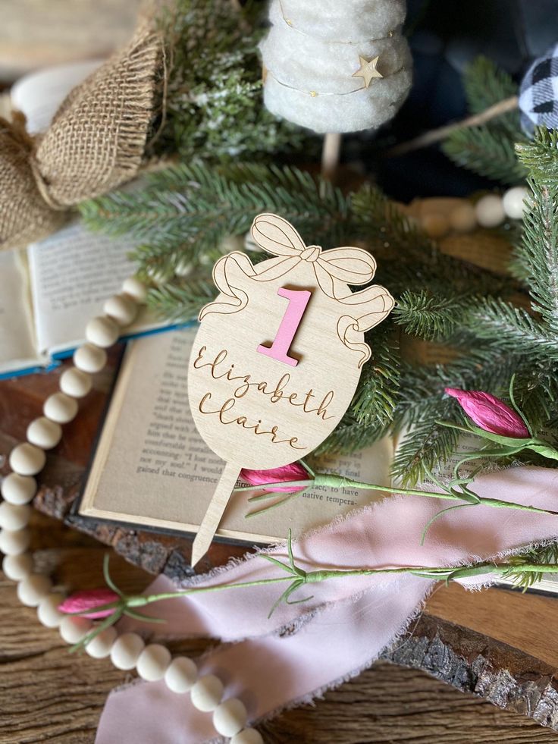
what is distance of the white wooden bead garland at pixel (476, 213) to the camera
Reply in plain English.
The distance between the camera and the white wooden bead garland at pixel (476, 213) comes out to 573 mm.

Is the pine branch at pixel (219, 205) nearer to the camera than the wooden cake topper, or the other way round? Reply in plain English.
Measured from the camera, the closer of the wooden cake topper and the pine branch at pixel (219, 205) is the wooden cake topper.

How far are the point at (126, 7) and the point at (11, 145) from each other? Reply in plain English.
Between the point at (126, 7) and the point at (11, 145), the distance is 288 mm.

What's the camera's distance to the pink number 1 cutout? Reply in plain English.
From the lens, the pink number 1 cutout is about 431 mm away.

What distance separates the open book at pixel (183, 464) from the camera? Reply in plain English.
The depth at the open book at pixel (183, 464) is 497 mm.

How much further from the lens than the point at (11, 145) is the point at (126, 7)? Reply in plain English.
Along the depth axis, the point at (126, 7) lies beyond the point at (11, 145) by 232 mm.

